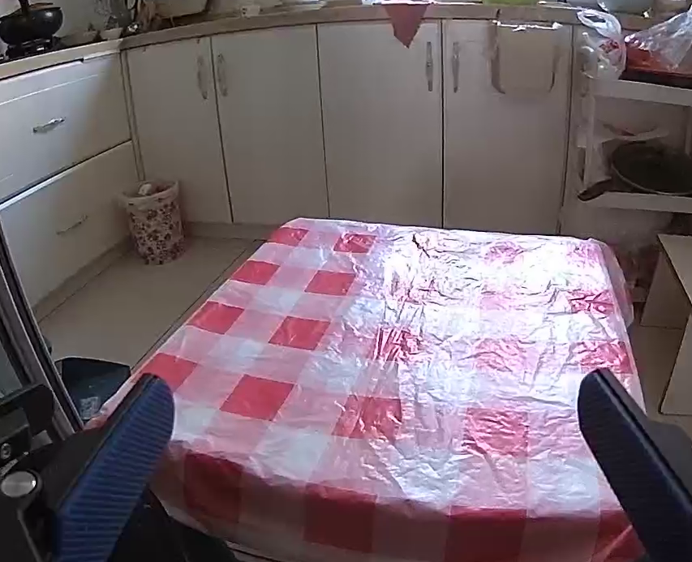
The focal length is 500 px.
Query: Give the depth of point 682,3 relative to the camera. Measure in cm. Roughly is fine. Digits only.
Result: 100
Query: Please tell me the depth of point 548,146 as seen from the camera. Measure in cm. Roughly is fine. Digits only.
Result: 130
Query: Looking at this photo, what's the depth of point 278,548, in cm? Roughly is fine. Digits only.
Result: 36
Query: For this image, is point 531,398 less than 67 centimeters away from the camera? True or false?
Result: true
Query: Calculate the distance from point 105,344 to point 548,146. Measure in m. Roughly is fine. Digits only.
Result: 1.37
